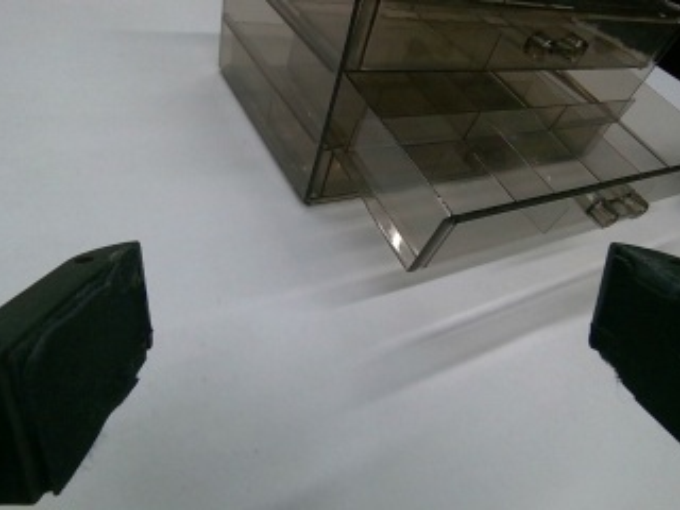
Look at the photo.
Q: I need to know which of the open drawer at pixel 538,177 and point 69,249 is farther from the camera.
A: The open drawer at pixel 538,177.
Q: I need to know which of point 92,60 and point 500,430 is farther from the camera.
A: Point 92,60.
Q: I need to know which of point 243,79 and point 283,392 is farther from the camera.
A: Point 243,79.
Q: I need to know which of point 549,379 and point 396,487 is farther from the camera.
A: Point 549,379.
Q: How far is the open drawer at pixel 538,177 from point 396,487, in cm?
A: 22.7 centimetres.
Q: Kindly provide the distance between point 69,249 and point 549,379. Answer in cm.
A: 20.5 centimetres.
